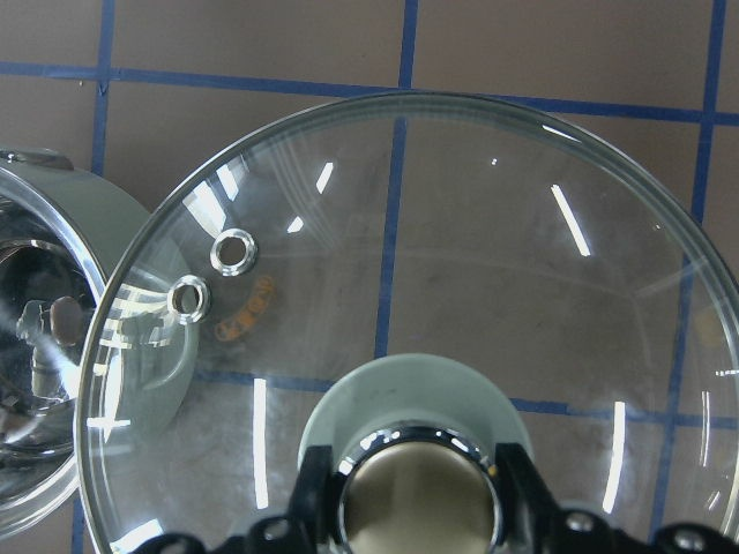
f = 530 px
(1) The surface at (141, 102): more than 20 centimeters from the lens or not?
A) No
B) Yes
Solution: B
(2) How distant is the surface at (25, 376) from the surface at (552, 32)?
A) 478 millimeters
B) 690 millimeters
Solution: A
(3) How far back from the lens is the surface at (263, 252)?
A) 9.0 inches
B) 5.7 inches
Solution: A
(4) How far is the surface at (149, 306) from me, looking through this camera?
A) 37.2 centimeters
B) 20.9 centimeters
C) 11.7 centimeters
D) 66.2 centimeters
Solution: B
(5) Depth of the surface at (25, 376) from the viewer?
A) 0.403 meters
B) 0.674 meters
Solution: A
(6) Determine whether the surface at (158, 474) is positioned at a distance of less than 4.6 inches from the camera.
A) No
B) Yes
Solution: A
